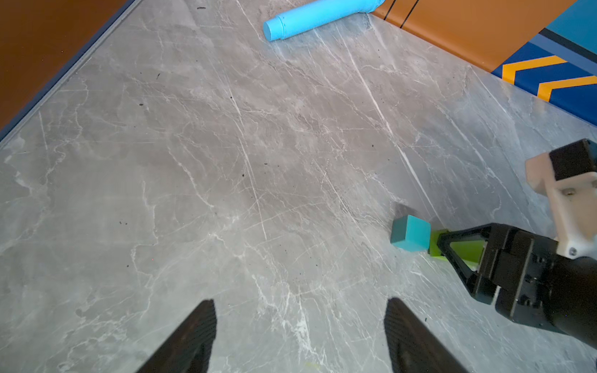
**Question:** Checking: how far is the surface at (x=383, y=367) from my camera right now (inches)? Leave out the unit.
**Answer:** 10.1

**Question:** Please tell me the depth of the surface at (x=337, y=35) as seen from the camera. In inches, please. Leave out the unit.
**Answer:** 15.3

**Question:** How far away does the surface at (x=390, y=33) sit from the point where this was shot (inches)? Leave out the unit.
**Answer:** 16.5

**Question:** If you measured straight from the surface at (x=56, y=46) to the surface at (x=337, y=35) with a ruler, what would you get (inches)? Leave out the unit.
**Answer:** 15.2

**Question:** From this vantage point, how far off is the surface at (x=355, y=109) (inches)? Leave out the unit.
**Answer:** 13.7

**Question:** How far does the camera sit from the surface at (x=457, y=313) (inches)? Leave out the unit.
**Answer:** 11.4

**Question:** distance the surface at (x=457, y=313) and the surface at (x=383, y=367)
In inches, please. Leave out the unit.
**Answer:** 4.3

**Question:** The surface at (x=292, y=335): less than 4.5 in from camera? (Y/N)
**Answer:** N

